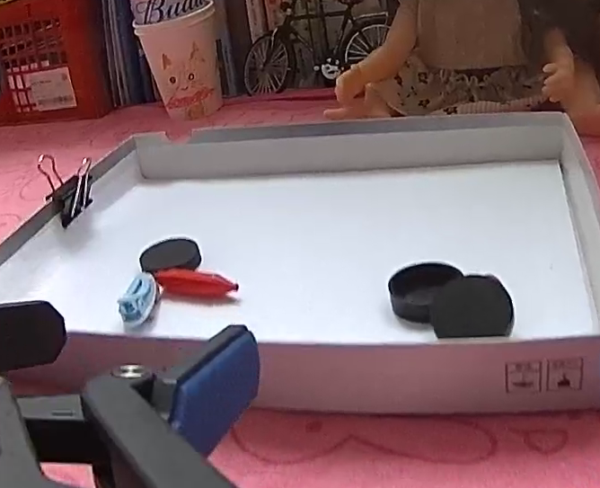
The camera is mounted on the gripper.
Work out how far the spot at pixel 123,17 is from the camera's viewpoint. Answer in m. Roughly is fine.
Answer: 0.65
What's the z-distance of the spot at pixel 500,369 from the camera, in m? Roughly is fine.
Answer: 0.22
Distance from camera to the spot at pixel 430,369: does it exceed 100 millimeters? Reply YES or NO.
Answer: YES.
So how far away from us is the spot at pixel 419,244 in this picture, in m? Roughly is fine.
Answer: 0.34
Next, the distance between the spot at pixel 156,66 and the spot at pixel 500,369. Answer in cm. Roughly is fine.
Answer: 47
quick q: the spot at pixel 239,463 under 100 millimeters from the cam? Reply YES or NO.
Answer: NO.
